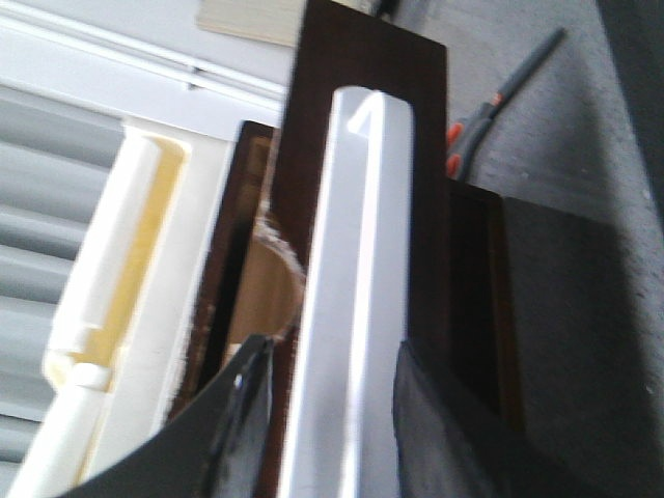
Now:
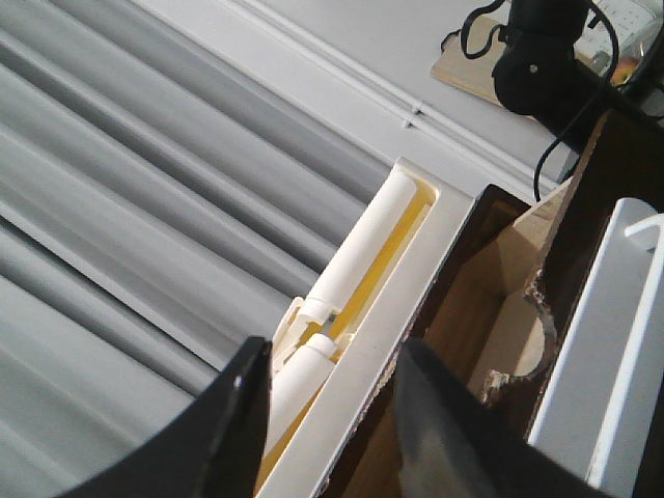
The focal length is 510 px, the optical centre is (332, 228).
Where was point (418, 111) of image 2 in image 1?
[196, 69]
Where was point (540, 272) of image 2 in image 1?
[266, 204]
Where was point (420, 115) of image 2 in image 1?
[200, 73]
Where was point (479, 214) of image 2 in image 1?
[241, 157]
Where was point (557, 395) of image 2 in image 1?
[313, 344]
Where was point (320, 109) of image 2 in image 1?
[81, 94]
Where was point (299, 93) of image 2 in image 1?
[50, 83]
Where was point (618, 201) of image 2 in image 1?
[337, 94]
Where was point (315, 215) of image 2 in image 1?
hidden
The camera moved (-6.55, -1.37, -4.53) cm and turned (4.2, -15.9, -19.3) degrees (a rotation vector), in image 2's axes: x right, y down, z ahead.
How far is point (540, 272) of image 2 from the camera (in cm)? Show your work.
Match in image 1: (266, 204)
Lens distortion: small
Without the rotation = (266, 204) rotated by (-4.2, 15.9, 19.3) degrees = (411, 244)
Disparity in x = 411 − 540 = -129 px
Pixels from centre = 411 − 332 = 79 px
Depth = (focal length × move right − pixels from centre × move ahead) ÷ disparity = (510 × (-6.55) − 79 × (-4.53)) ÷ (-129) = (-3340.5 − (-357.87)) ÷ (-129) = -2982.63 ÷ (-129) = 23.1 cm
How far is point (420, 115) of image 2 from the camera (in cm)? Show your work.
Match in image 1: (200, 73)
Lens distortion: small
Without the rotation = (200, 73) rotated by (-4.2, 15.9, 19.3) degrees = (393, 105)
Disparity in x = 393 − 420 = -27 px
Pixels from centre = 393 − 332 = 61 px
Depth = (focal length × move right − pixels from centre × move ahead) ÷ disparity = (510 × (-6.55) − 61 × (-4.53)) ÷ (-27) = (-3340.5 − (-276.33)) ÷ (-27) = -3064.17 ÷ (-27) = 113.5 cm
